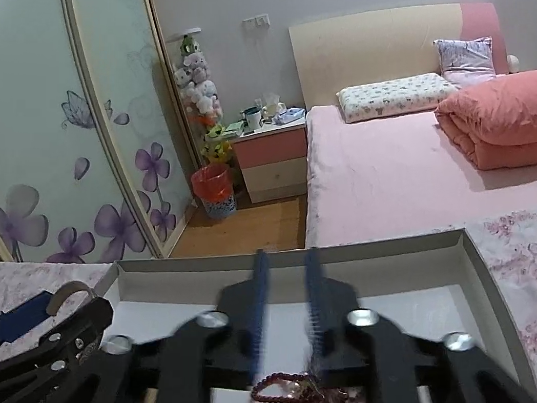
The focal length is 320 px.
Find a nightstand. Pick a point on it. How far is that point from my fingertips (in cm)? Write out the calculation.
Where the fingertips would meet: pixel (289, 266), depth: about 12.9 cm
Nightstand: pixel (271, 154), depth: about 186.1 cm
Forward = object depth - fingertip depth = 186.1 - 12.9 = 173.2 cm
Right of the fingertips: about -9.1 cm
Down from the fingertips: about -17.8 cm
Total distance = sqrt(forward^2 + right^2 + down^2) = sqrt(173.2^2 + (-9.1)^2 + (-17.8)^2) = 174.3 cm
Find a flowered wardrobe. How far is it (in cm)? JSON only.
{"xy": [32, 138], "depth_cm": 90.7}
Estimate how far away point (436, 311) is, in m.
0.189
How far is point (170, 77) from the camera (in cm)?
200.3
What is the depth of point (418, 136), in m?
1.255
